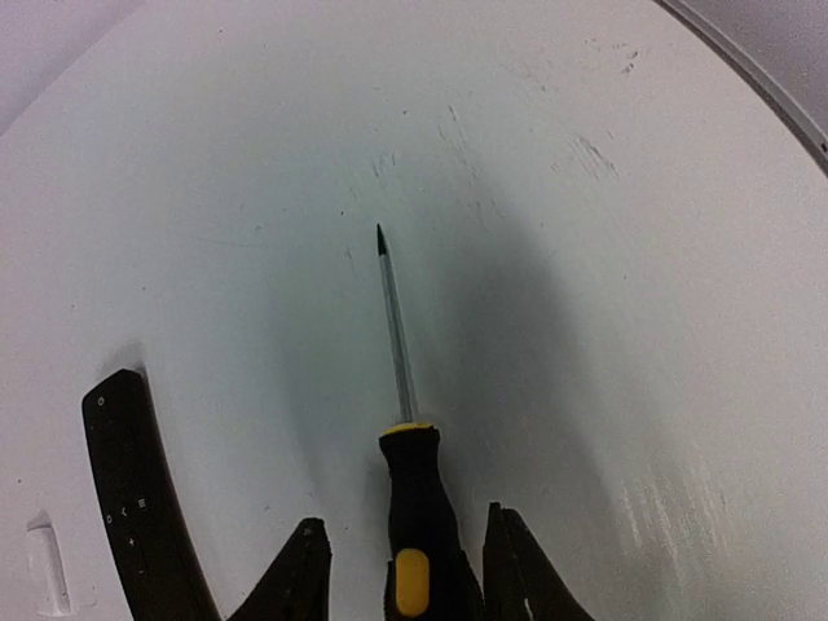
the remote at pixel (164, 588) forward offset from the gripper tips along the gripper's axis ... 0.9 centimeters
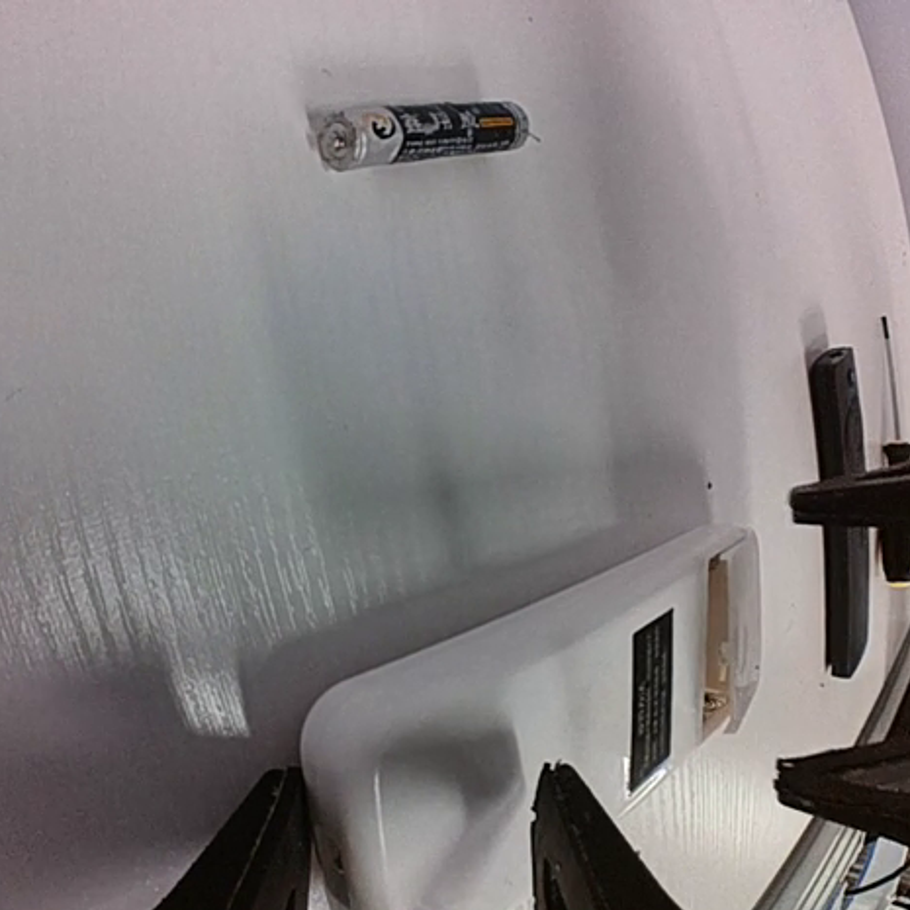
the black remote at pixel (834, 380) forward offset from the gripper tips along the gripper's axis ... 16.0 centimeters
